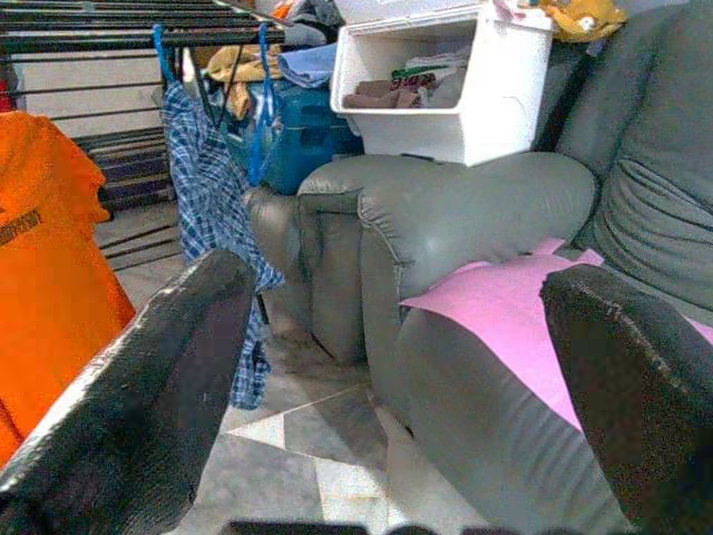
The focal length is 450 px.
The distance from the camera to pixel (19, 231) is 55.0 cm.
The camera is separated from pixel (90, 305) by 69.2 cm.
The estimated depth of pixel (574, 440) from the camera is 53.9 cm.
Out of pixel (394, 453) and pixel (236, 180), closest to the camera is pixel (236, 180).
